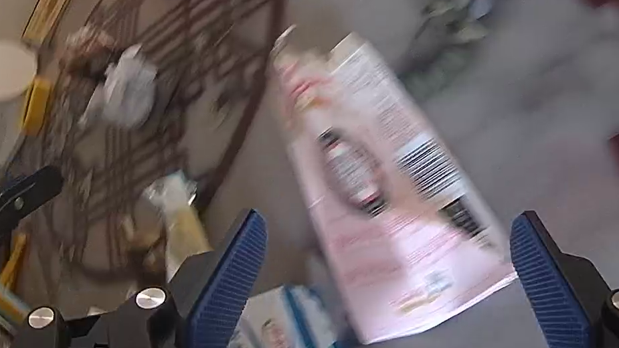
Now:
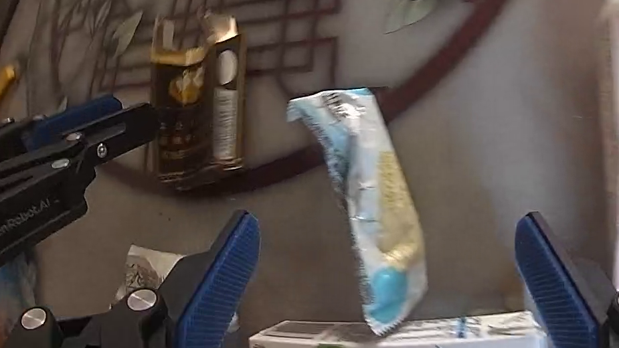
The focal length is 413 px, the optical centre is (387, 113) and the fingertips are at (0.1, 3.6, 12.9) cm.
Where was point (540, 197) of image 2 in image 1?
[292, 212]
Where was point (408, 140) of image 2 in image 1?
[225, 199]
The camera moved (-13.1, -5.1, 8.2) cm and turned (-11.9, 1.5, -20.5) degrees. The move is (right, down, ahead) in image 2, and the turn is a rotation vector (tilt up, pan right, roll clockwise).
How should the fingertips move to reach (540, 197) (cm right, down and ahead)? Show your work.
Same point in image 1: (292, 212)
Lens distortion: small
Without the rotation = (292, 212) rotated by (11.9, -1.5, 20.5) degrees = (269, 86)
Parallax in x = 269 - 540 = -271 px
Pixels from centre = 269 - 387 = -118 px
Depth = (focal length * move right - pixels from centre * move ahead) / parallax = (413 * (-13.1) - (-118) * 8.2) / (-271) = (-5410.3 - (-967.6)) / (-271) = -4442.7 / (-271) = 16.4 cm
Right of the camera: about 6.5 cm
Down from the camera: about 3.6 cm
From the fingertips = (right, down, depth) - fingertips = (6.5, 3.6, 16.4) - (0.1, 3.6, 12.9) = (6.4, 0.0, 3.5) cm
Between the fingers? no
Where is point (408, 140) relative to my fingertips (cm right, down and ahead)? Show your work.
Same point in image 1: (225, 199)
Lens distortion: too large to triangulate
Estimated depth: about 18.4 cm
Right of the camera = (x - centre x) * depth / focal length = (408 - 387) * 18.4 / 413 = 0.9 cm
Down from the camera = (y - centre y) * depth / focal length = (140 - 113) * 18.4 / 413 = 1.2 cm
From the fingertips = (right, down, depth) - fingertips = (0.9, 1.2, 18.4) - (0.1, 3.6, 12.9) = (0.8, -2.4, 5.5) cm
Between the fingers? no
